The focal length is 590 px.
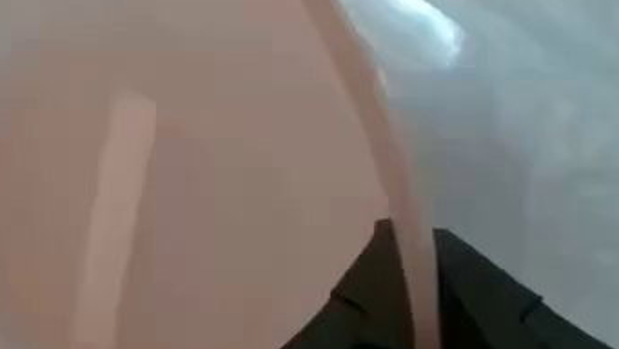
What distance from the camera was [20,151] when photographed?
0.142m

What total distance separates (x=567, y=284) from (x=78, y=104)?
116 mm

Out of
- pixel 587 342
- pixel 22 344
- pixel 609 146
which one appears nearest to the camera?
pixel 587 342

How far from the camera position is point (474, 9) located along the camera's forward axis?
12.6cm

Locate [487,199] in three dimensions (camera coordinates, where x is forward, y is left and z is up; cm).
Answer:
(12.7, -3.9, -0.5)

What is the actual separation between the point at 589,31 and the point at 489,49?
0.022m

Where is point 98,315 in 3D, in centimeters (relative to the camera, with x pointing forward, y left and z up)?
(14.2, 4.9, -3.3)

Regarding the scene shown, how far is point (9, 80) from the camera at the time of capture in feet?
0.455

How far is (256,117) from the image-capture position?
0.421 ft

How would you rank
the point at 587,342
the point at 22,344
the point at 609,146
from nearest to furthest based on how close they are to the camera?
the point at 587,342, the point at 609,146, the point at 22,344

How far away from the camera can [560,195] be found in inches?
4.92

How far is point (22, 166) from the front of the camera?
5.63 inches

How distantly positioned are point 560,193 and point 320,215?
0.053m

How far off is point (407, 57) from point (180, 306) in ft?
0.247

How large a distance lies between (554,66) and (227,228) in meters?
0.080

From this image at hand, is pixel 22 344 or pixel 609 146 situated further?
pixel 22 344

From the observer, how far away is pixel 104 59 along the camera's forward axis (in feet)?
0.437

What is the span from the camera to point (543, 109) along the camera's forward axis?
0.409ft

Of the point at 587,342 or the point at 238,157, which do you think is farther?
the point at 238,157

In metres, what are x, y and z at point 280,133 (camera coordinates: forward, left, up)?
(0.128, 0.006, 0.009)

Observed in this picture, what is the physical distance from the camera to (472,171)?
0.418 ft

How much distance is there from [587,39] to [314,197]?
69 millimetres
